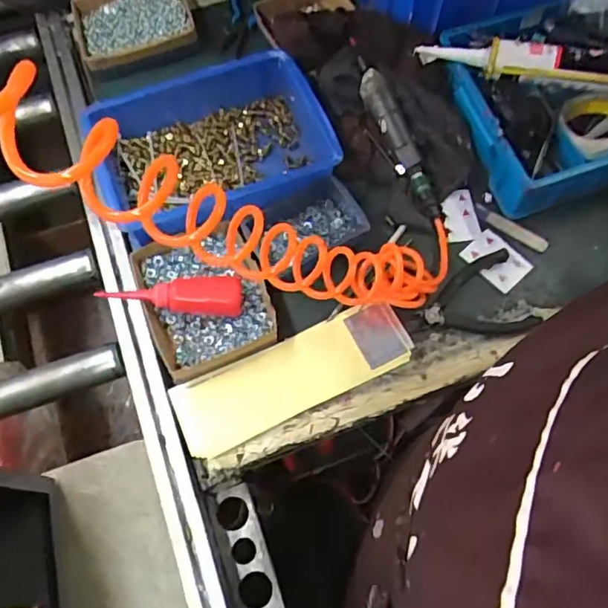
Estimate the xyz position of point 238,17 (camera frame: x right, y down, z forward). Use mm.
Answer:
(-102, -446, 878)

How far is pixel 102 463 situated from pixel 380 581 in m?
0.37

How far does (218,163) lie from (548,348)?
58.6 centimetres

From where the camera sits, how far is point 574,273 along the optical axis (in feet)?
2.39

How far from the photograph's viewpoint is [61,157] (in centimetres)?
99.6

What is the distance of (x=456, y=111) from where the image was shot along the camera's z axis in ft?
2.70

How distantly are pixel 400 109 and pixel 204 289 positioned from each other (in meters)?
0.36

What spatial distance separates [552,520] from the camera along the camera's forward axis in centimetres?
20.7

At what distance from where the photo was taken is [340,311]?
70.5cm

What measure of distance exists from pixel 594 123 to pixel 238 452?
0.64 m

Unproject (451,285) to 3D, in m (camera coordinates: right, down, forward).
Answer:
(0.185, -0.024, 0.708)

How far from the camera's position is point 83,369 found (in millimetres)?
723

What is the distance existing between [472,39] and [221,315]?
49.2 centimetres

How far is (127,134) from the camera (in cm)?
81.5

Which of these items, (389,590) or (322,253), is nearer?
(389,590)

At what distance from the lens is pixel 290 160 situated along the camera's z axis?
0.79 m

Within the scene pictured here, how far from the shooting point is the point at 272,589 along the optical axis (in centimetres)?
65.5

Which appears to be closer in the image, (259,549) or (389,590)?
(389,590)

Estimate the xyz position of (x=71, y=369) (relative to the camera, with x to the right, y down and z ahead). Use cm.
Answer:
(-29.7, 8.4, 72.1)

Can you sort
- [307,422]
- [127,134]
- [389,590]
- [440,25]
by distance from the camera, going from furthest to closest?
[127,134] → [440,25] → [307,422] → [389,590]

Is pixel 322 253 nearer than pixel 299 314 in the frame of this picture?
Yes

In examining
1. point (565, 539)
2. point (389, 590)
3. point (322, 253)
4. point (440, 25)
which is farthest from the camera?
point (440, 25)

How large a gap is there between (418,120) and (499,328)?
1.085 feet
